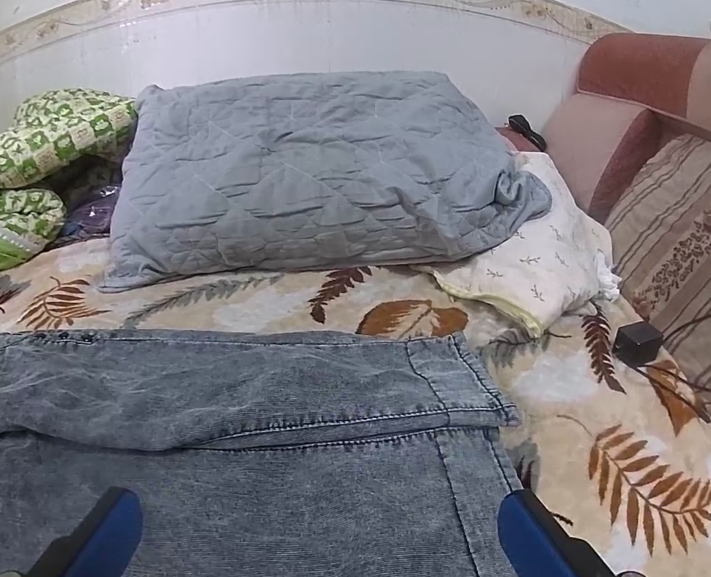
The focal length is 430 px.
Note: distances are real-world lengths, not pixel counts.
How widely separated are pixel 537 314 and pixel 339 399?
0.295m

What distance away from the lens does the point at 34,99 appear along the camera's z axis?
762 millimetres

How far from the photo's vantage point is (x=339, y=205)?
575 millimetres

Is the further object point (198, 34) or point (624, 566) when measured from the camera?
point (198, 34)

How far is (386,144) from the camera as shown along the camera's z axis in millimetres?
615

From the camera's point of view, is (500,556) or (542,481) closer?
(500,556)

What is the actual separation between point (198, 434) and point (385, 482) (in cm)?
14.6

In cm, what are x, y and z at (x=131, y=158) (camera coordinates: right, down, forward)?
(-36.7, -23.5, 63.6)

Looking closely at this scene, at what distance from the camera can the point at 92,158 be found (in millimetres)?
744

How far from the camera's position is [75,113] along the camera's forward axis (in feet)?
2.197

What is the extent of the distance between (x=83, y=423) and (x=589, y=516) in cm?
42.3

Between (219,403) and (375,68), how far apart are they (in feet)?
2.927

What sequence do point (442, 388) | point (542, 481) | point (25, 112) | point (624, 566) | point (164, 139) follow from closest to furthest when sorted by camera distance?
point (624, 566) → point (542, 481) → point (442, 388) → point (164, 139) → point (25, 112)

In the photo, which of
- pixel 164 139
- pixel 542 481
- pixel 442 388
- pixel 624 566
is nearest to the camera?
pixel 624 566

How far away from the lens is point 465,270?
60.3 centimetres

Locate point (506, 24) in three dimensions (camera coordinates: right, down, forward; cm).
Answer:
(39.1, -68.8, 90.5)

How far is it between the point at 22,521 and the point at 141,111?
2.267ft

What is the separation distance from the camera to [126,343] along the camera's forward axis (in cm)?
42.7

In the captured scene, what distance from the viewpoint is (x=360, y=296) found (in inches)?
22.03

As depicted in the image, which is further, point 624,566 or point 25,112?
point 25,112

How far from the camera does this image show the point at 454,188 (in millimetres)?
569

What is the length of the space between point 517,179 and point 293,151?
326 millimetres

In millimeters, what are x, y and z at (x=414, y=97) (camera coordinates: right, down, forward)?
(103, -329, 681)
